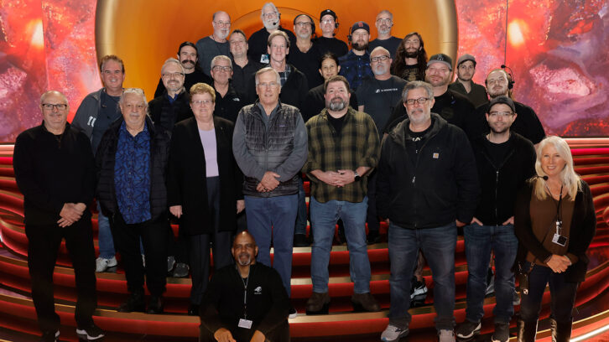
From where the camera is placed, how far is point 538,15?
722 centimetres

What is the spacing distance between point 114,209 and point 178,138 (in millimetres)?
676

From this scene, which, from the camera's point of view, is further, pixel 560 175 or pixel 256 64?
pixel 256 64

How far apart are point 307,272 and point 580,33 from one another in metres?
6.81

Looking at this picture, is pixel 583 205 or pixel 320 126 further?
pixel 320 126

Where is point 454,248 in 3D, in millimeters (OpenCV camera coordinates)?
(969, 502, 2787)

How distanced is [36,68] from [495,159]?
7.60 metres

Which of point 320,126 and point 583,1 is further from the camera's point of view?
point 583,1

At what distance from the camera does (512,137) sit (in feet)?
9.29

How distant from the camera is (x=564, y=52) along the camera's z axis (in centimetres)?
737

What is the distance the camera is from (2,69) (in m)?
7.32

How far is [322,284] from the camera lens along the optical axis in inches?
122

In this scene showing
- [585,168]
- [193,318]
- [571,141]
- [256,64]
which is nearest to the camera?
[193,318]

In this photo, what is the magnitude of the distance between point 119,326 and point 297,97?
2236mm

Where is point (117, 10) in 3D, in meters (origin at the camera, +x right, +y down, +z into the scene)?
(-2.40, -2.06, 5.53)

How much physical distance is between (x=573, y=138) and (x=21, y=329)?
820cm

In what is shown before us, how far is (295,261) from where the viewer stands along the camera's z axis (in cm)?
364

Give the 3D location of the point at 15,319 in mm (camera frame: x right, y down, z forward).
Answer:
(-2246, 1157, 3348)

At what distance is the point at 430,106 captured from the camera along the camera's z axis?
276cm

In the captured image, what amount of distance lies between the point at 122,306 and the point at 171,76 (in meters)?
1.75

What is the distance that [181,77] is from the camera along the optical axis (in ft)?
10.9

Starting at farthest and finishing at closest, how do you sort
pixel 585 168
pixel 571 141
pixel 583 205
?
pixel 571 141
pixel 585 168
pixel 583 205

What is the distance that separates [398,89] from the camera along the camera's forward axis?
3.70 meters
